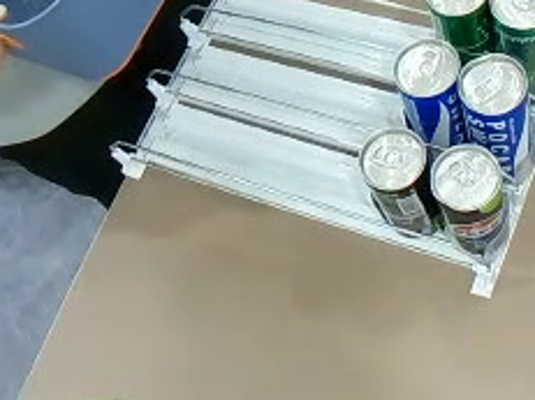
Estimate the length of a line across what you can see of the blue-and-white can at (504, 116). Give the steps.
Actual size ≈ 4.9 cm
Endpoints: (466, 120), (529, 115)
Size in the image = √((529 − 466)² + (120 − 115)²) = 63 px
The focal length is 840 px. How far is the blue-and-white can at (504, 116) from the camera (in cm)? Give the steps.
Distance from the camera = focal length × actual size / size in the image = 840 × 4.9 / 63 = 65.3 cm
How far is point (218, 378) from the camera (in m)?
0.701
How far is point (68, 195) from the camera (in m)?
1.879
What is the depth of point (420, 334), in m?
0.682
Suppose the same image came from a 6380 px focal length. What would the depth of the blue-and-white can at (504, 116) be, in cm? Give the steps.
Distance from the camera = focal length × actual size / size in the image = 6380 × 4.9 / 63 = 496.2 cm
